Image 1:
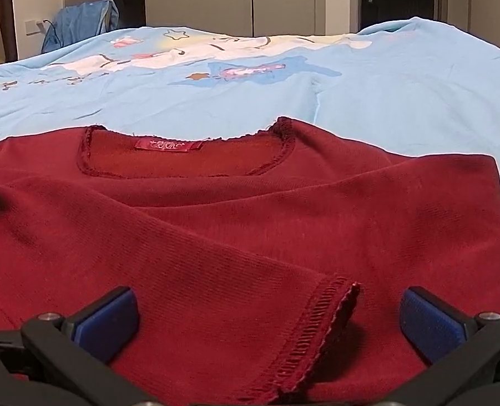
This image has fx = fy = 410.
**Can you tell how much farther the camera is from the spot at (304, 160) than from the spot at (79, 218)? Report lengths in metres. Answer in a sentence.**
It's 0.114m farther away.

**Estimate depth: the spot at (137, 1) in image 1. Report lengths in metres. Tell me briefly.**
Roughly 2.994m from the viewpoint.

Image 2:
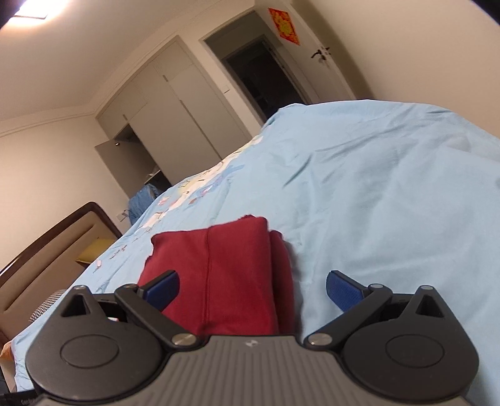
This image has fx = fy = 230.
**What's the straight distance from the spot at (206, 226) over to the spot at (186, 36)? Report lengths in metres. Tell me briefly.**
Somewhere around 3.182m.

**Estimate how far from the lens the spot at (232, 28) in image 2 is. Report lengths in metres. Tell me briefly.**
2.470m or so.

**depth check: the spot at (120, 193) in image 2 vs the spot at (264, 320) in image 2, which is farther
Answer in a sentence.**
The spot at (120, 193) in image 2 is the more distant one.

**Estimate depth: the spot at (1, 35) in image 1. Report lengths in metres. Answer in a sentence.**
I'd say 1.891m.

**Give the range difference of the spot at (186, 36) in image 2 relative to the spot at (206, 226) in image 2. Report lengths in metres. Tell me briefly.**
1.865m more distance.

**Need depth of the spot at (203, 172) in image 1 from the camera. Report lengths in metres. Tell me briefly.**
Roughly 0.289m.

